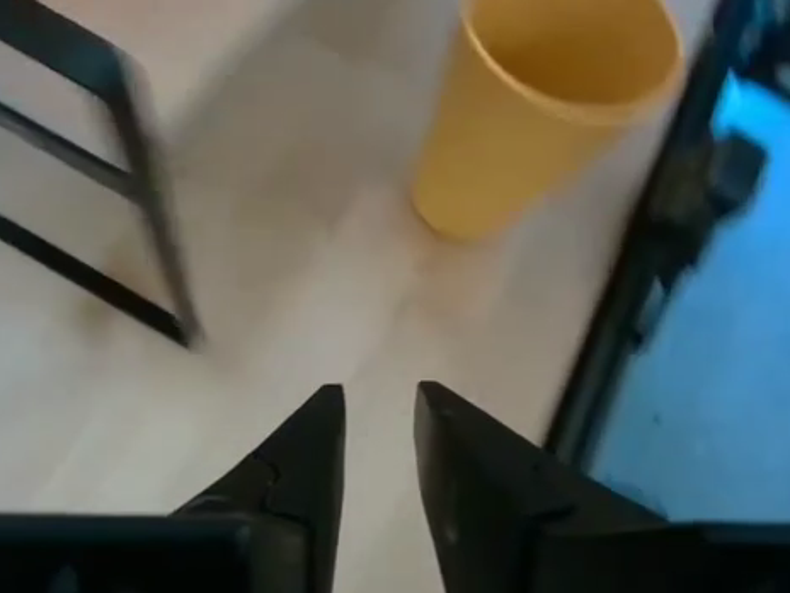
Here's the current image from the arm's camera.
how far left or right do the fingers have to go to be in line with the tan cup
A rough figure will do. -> right by 10 centimetres
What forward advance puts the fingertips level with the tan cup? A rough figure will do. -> 18 centimetres
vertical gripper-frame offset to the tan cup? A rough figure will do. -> up by 8 centimetres
